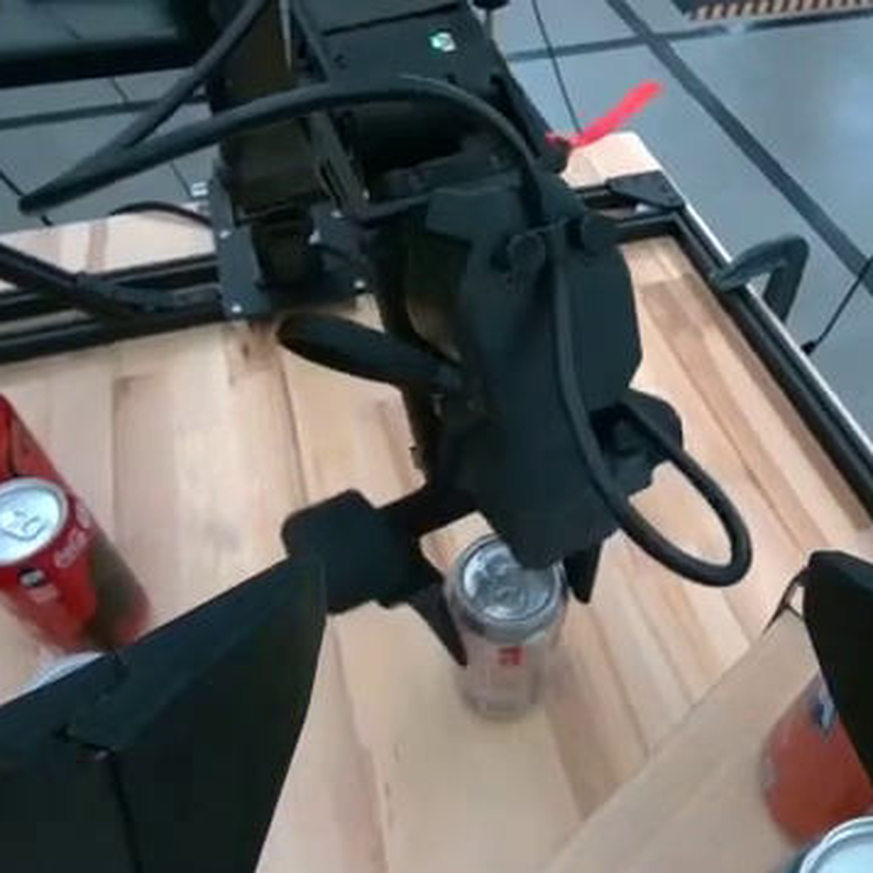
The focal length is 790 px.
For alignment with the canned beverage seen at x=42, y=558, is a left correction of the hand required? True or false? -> true
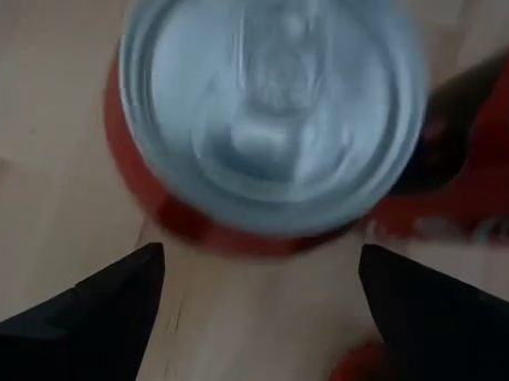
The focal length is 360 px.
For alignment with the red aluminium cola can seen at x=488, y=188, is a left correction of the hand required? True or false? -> false
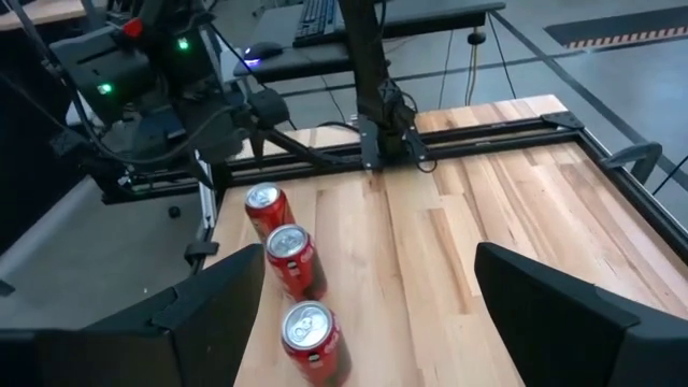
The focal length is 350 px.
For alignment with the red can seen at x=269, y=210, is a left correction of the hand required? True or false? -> true
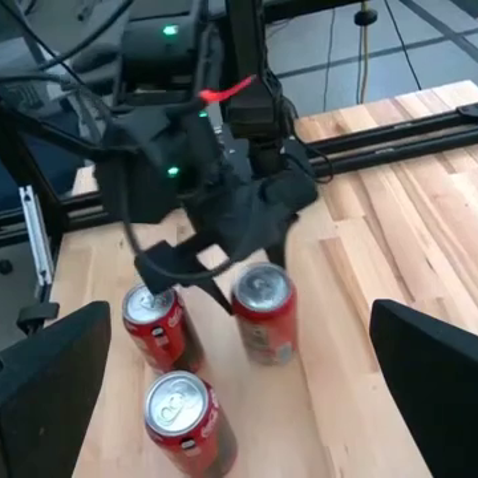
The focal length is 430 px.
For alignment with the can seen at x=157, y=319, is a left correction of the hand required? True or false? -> true
